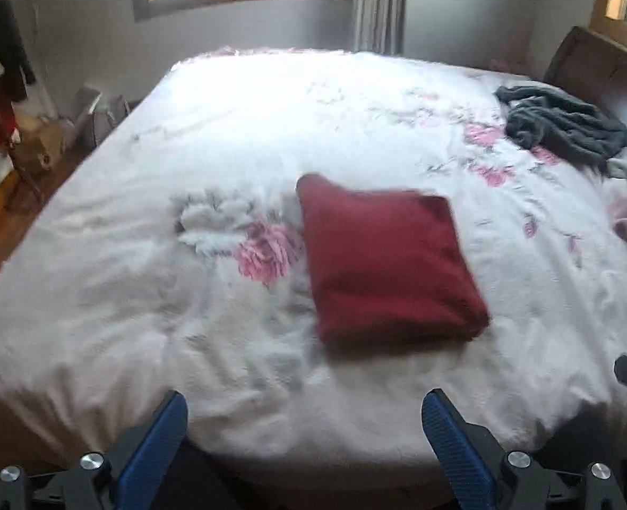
**Pick the farther one: the spot at [76, 286] or the bed located at [250, 117].**
bed located at [250, 117]

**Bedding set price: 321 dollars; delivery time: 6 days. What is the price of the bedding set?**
321 dollars

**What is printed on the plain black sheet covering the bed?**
The sheet isn't plain black; it is white with a floral pattern.

**Estimate the camera's range to the folded red garment located at [388, 260]. [mm] Leave out the unit.**
473

**So how far is the bed located at [250, 117] from the folded red garment located at [388, 260], in mm? Leave out the unit.**
615

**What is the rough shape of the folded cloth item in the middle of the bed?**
Roughly square

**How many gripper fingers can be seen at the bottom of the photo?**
There are two gripper fingers.

